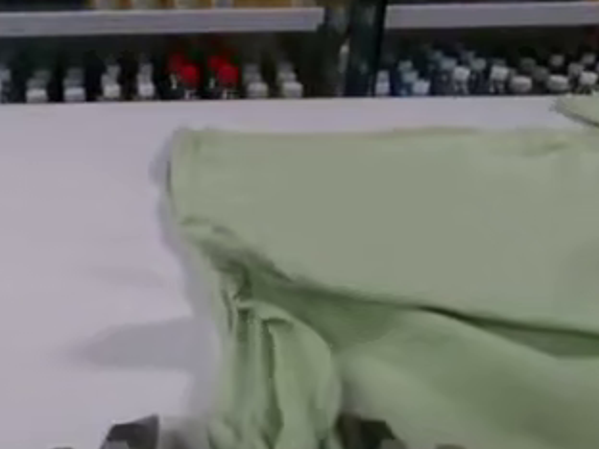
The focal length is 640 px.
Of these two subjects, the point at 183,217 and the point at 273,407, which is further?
the point at 183,217

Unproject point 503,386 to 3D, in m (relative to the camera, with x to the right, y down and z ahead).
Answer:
(0.084, 0.068, 0.272)

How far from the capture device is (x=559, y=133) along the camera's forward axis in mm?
535

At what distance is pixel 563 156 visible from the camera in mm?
492

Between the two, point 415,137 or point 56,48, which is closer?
point 415,137

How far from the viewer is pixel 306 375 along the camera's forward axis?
0.269m

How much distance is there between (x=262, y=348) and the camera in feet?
0.891

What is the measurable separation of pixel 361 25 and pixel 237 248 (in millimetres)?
910

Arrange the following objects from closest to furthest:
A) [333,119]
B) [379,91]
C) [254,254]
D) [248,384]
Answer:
1. [248,384]
2. [254,254]
3. [333,119]
4. [379,91]

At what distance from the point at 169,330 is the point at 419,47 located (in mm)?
1351

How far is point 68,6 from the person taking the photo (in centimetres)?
113.4

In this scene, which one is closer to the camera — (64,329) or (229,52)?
(64,329)

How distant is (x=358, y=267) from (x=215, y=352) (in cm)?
10.0

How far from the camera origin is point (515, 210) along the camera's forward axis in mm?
424

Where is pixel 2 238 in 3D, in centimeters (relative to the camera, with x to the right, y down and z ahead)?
(-16.8, 0.8, 34.0)

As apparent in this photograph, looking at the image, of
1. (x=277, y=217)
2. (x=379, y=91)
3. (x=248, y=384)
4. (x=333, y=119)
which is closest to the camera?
(x=248, y=384)

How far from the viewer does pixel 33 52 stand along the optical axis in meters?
1.346

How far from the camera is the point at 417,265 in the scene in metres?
0.356

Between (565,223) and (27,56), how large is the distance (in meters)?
1.254

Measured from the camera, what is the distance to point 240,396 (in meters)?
0.247

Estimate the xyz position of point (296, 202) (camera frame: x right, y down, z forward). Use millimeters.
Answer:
(-3, -13, 406)

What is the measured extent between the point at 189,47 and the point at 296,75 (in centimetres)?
23.7

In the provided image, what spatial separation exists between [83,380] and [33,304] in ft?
0.204
